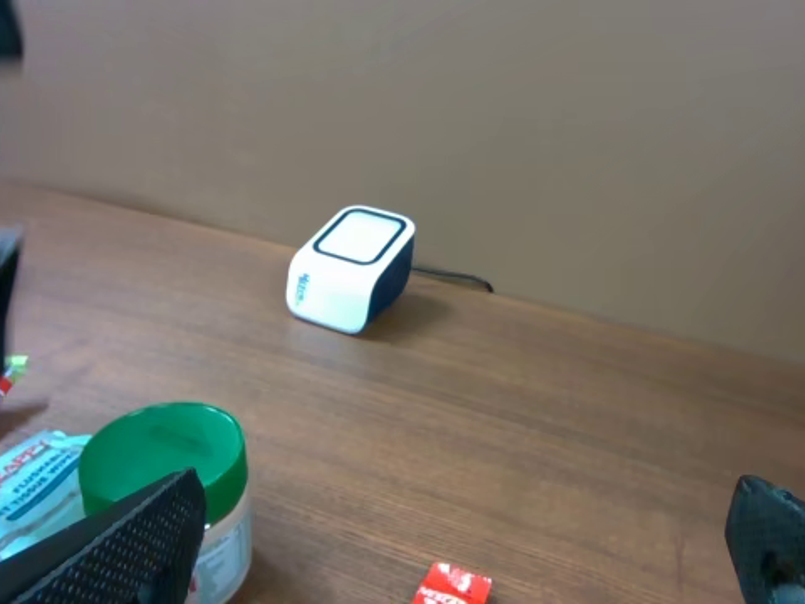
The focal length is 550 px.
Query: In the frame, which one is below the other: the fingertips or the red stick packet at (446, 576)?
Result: The red stick packet at (446, 576).
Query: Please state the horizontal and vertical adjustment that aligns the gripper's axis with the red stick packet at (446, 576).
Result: Left: 11 mm and down: 183 mm.
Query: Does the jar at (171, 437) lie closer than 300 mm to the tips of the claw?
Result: Yes.
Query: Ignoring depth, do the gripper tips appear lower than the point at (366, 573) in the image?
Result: No.
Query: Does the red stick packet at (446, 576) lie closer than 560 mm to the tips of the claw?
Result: Yes.
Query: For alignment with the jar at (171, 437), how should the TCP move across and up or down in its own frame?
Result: Left: 135 mm and down: 88 mm.
